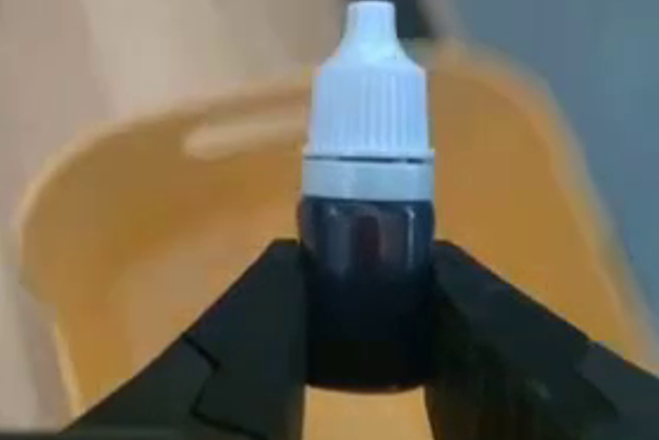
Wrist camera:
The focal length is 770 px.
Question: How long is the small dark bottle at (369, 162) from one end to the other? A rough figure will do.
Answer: 2 in.

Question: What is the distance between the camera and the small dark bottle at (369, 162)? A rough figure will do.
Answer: 4 in.

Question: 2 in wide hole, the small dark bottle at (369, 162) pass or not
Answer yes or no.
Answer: Yes.

